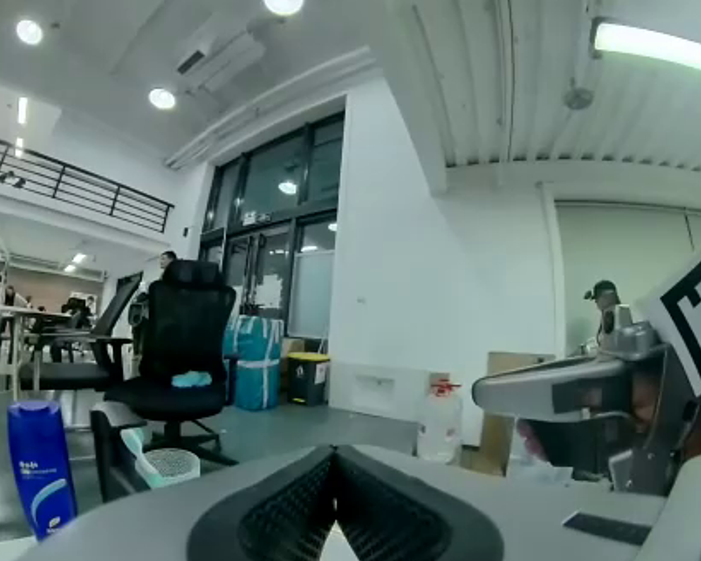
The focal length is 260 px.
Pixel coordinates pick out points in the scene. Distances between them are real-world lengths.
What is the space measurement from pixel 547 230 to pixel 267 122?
4645mm

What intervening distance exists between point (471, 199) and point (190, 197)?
5.34 meters

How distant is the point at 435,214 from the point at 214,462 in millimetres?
2852

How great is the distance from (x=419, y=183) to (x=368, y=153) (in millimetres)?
876

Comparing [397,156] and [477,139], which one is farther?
[397,156]

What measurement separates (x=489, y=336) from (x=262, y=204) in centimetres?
411.6

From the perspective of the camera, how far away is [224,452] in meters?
1.20

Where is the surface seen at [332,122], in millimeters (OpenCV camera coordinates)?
(-276, -2769, 4248)

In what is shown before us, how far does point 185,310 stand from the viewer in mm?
1269

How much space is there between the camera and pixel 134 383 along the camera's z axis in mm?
890

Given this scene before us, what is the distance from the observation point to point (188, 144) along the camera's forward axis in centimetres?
472.4

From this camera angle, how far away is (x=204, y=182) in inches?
196.46

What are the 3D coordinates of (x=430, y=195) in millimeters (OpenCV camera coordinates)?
(869, -938, 2787)

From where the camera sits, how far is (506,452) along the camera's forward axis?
1585 millimetres

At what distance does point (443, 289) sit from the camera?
8.212 feet

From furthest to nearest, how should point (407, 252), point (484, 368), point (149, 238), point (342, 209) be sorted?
point (149, 238) > point (342, 209) > point (407, 252) > point (484, 368)

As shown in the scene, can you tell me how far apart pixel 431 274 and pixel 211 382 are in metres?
2.19

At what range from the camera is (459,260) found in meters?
2.51

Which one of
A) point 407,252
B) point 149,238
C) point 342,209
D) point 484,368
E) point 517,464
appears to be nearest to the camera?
point 517,464

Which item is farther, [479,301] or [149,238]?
[149,238]

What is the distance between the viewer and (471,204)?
257.8 cm

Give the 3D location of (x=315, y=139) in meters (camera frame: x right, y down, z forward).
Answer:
(-0.583, -2.509, 4.357)

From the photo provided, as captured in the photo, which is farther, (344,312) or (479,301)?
(344,312)
